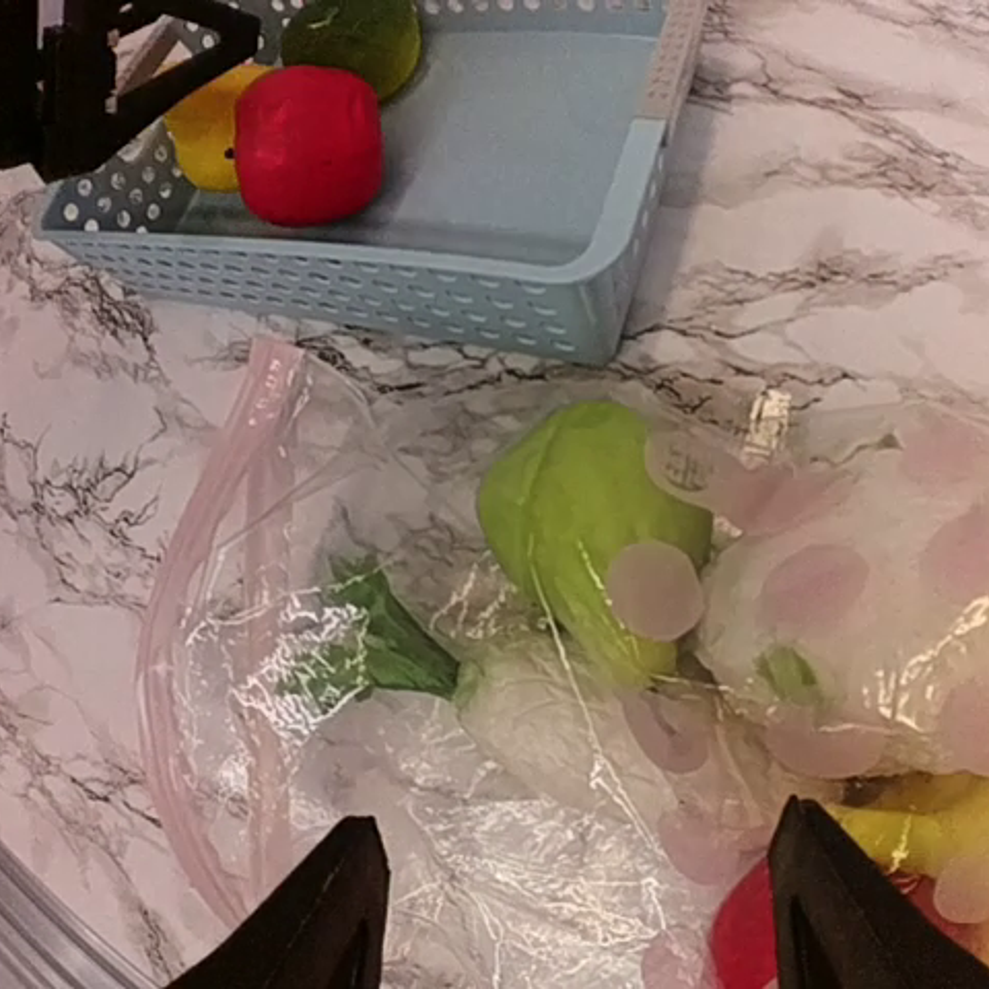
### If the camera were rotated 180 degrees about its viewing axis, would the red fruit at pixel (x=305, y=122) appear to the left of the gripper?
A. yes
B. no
B.

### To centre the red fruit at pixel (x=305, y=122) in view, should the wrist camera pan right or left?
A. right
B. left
B.

